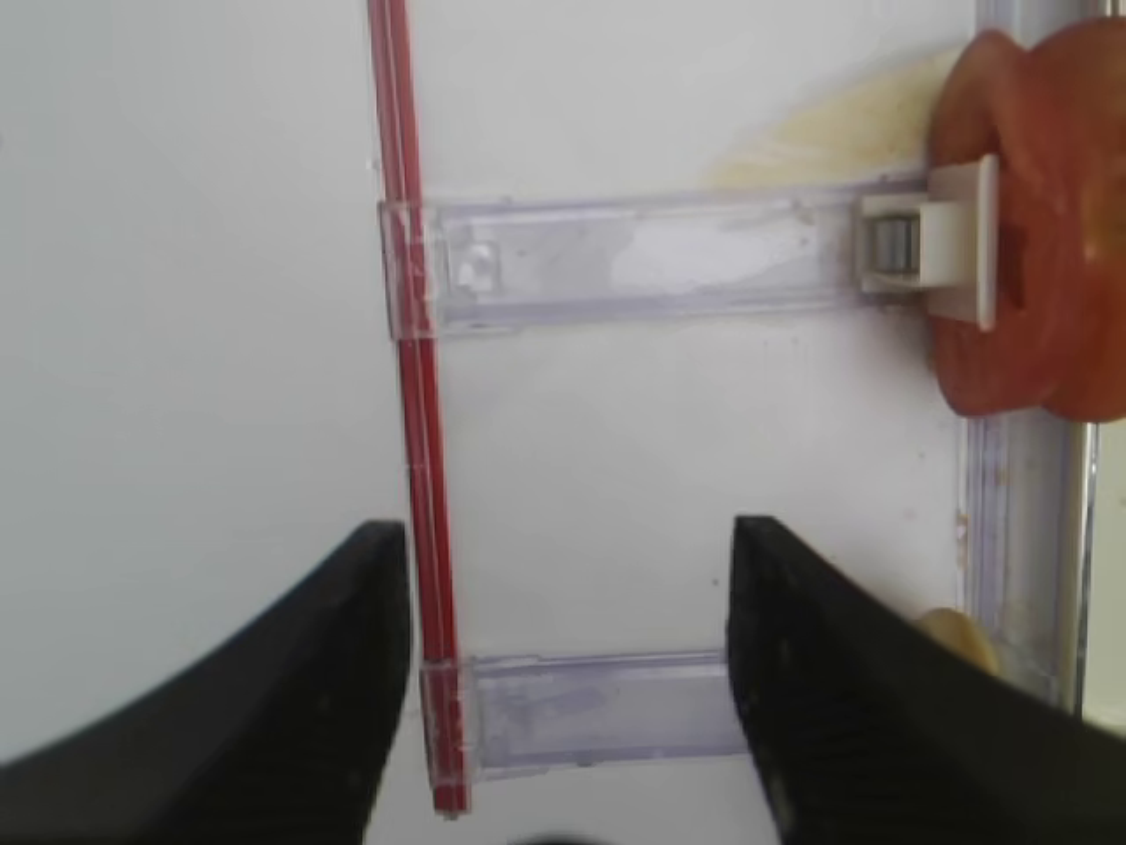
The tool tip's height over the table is 0.14m.
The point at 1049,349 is 0.06m above the table.
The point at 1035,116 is 0.05m above the table.
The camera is 0.25m above the table.
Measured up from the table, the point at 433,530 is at 0.00m.
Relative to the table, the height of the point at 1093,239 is 0.05m.
